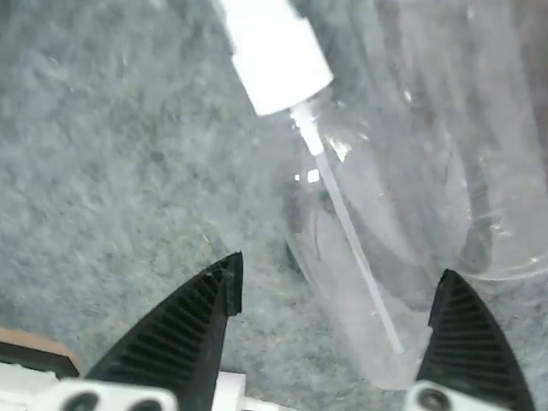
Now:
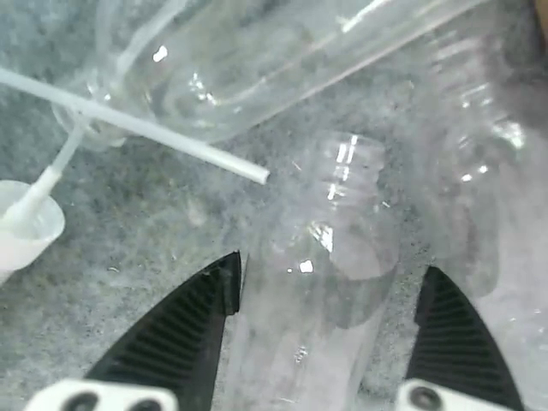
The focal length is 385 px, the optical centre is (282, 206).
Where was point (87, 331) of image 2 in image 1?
[16, 131]
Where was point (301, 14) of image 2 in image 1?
out of view
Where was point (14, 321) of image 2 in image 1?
out of view
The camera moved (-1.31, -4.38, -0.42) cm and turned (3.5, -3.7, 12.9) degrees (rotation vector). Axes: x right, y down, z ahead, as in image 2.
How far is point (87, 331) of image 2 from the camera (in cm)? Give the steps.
Match in image 1: (16, 131)
Lens distortion: small
Corrected for the turn = (16, 131) rotated by (-3.5, 3.7, -12.9) degrees = (45, 213)
Parallax in y = 213 − 331 = -118 px
Pixels from centre = 213 − 206 = 7 px
Depth = (focal length × move down − pixels from centre × move ahead) ÷ parallax = (385 × (-4.38) − 7 × (-0.42)) ÷ (-118) = (-1686.3 − (-2.94)) ÷ (-118) = -1683.36 ÷ (-118) = 14.3 cm
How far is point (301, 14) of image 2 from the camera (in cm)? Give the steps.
Match in image 1: out of view, so can't triangulate
Depth by eye ≈ 11.0 cm
